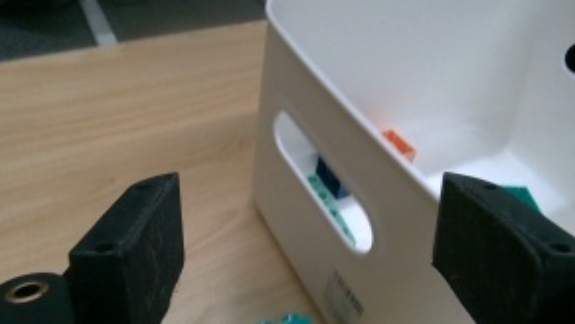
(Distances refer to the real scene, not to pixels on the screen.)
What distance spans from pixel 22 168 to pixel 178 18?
1.576 meters

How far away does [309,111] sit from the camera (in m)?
0.187

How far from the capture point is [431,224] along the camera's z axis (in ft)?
0.463

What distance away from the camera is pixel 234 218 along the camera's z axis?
301 millimetres

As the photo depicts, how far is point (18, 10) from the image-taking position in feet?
5.247

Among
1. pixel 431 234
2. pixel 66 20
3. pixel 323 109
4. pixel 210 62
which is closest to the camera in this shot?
pixel 431 234

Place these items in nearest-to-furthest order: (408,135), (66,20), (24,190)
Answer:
1. (24,190)
2. (408,135)
3. (66,20)

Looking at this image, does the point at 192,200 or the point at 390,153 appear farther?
the point at 192,200

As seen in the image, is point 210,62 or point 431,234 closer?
point 431,234

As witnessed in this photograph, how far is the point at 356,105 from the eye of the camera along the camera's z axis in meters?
0.324

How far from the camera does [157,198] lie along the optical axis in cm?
8.4

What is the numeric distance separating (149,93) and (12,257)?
0.180 m

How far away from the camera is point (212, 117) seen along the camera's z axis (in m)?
0.370

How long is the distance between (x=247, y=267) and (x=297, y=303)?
0.039 m

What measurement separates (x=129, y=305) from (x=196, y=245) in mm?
218

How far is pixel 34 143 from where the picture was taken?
0.319 meters

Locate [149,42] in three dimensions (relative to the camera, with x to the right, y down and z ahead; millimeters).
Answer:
(-141, -121, 435)

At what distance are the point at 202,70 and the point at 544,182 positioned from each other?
1.045 feet

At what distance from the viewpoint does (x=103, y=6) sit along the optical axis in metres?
1.716

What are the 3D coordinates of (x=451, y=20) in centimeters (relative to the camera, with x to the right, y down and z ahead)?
(11.6, -10.0, 31.3)

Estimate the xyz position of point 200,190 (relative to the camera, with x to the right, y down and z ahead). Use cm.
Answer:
(-6.4, 2.1, 31.3)

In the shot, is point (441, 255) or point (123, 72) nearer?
point (441, 255)

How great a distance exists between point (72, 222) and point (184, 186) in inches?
3.12
